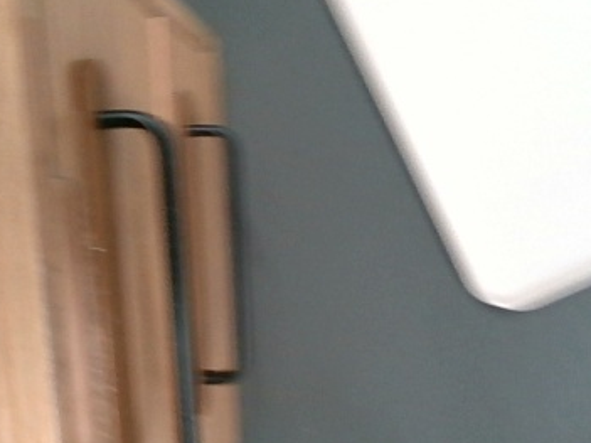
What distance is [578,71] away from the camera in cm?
51.2

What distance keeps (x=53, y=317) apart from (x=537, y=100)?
42.5 centimetres

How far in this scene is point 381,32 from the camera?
52.3 cm

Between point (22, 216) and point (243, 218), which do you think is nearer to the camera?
point (22, 216)

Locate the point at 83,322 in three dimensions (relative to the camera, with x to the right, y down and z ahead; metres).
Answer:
(-0.076, 0.036, 0.226)

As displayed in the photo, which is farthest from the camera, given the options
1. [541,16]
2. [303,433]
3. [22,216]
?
[303,433]

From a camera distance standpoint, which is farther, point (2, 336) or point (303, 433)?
point (303, 433)

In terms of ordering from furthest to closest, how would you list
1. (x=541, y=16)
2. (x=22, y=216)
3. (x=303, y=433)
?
1. (x=303, y=433)
2. (x=541, y=16)
3. (x=22, y=216)

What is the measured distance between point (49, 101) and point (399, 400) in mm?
419

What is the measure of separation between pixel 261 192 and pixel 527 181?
21.0 centimetres

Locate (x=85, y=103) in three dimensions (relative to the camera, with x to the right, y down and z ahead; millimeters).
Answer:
(-79, -44, 243)

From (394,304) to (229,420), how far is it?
16.9 cm

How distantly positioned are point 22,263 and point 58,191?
0.028m

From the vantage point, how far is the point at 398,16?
1.709 feet

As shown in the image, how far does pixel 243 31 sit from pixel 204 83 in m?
0.078

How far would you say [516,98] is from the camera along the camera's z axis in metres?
0.518

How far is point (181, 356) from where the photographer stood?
28.8cm

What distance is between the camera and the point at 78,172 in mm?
231

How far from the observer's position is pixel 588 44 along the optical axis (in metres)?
0.510

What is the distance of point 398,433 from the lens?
0.549 meters

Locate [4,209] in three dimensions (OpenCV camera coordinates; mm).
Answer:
(-94, -4, 205)

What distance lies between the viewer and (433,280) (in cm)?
53.7

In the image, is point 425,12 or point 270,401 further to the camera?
point 270,401
